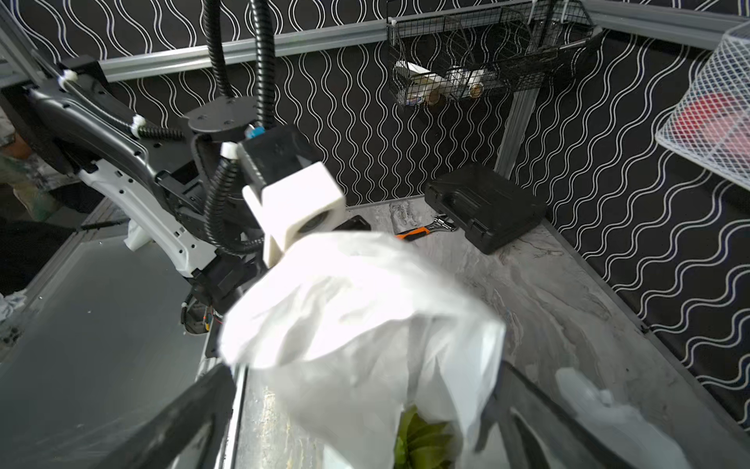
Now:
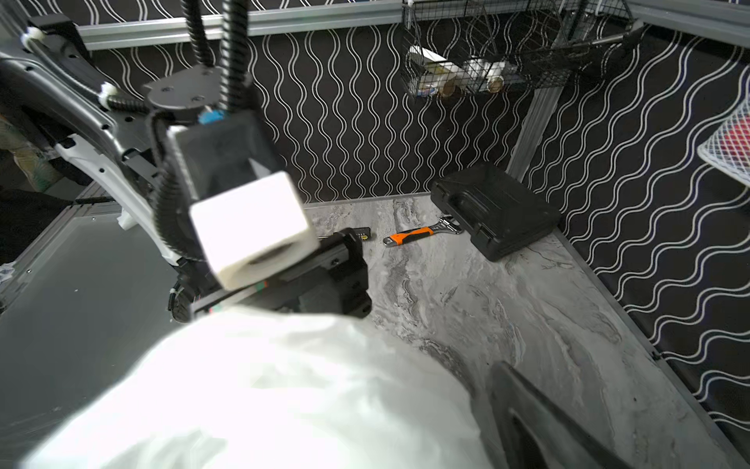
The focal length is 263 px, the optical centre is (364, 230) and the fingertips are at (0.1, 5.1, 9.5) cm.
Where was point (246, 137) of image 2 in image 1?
[292, 140]
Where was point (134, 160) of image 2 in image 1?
[166, 180]
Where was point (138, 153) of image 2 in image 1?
[168, 174]
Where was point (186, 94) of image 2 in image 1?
[219, 120]
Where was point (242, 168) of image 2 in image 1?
[293, 161]
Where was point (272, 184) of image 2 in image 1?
[313, 170]
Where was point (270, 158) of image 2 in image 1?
[310, 153]
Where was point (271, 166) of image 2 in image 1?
[311, 159]
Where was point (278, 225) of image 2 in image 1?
[319, 198]
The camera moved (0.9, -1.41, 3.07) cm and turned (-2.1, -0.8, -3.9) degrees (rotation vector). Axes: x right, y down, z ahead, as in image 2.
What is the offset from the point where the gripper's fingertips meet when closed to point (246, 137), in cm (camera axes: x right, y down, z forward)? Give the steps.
In image 1: (292, 140)
Lens distortion: small
With the camera's turn undone = (292, 140) rotated by (2.1, 0.8, 3.9) degrees = (302, 125)
Disparity in x = 302 - 246 = 56 px
Pixels from centre = 302 - 364 = -62 px
Depth = (focal length * move right - pixels from centre * move ahead) / disparity = (263 * 0.9 - (-62) * 3.07) / 56 = (236.7 - (-190.34)) / 56 = 427.04 / 56 = 7.6 cm
Right of the camera ≈ -3.4 cm
Down from the camera ≈ -2.5 cm
Offset = (right, down, depth) - fingertips = (-3.4, -2.5, 7.6) - (0.1, 5.1, 9.5) = (-3.5, -7.6, -1.9) cm
Would closing now pinch that exact spot? no
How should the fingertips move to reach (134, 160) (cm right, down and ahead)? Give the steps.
In image 1: (166, 180)
Lens distortion: small
With the camera's turn undone = (166, 180) rotated by (2.1, 0.8, 3.9) degrees = (174, 157)
Disparity in x = 174 - 134 = 40 px
Pixels from centre = 174 - 364 = -190 px
Depth = (focal length * move right - pixels from centre * move ahead) / disparity = (263 * 0.9 - (-190) * 3.07) / 40 = (236.7 - (-583.3)) / 40 = 820 / 40 = 20.5 cm
Right of the camera ≈ -17.9 cm
Down from the camera ≈ -5.1 cm
Offset = (right, down, depth) - fingertips = (-17.9, -5.1, 20.5) - (0.1, 5.1, 9.5) = (-18.0, -10.2, 11.0) cm
Would closing now pinch that exact spot? no
